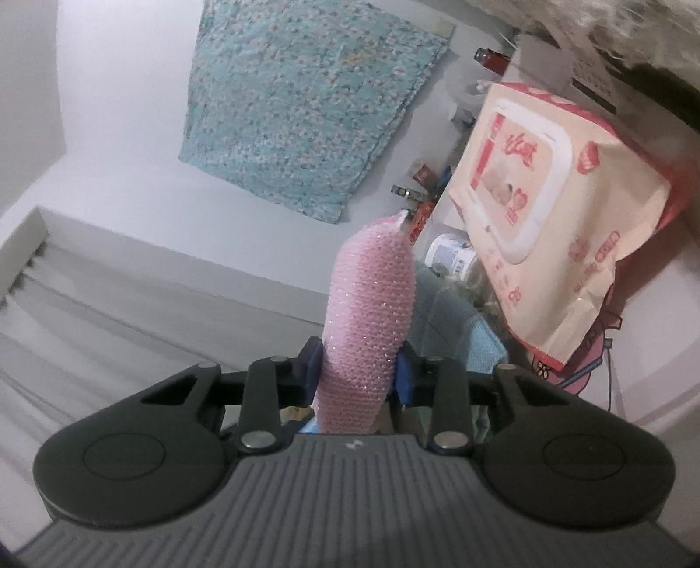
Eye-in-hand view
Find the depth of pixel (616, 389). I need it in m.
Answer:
About 0.122 m.
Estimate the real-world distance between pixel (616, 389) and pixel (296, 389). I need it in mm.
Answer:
About 161 mm.
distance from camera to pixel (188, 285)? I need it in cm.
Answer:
About 162.6 cm.
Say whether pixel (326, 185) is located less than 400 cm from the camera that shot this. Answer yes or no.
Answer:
Yes.
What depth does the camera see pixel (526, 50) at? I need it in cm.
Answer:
About 21.2 cm.
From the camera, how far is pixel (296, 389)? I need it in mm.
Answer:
About 95 mm.
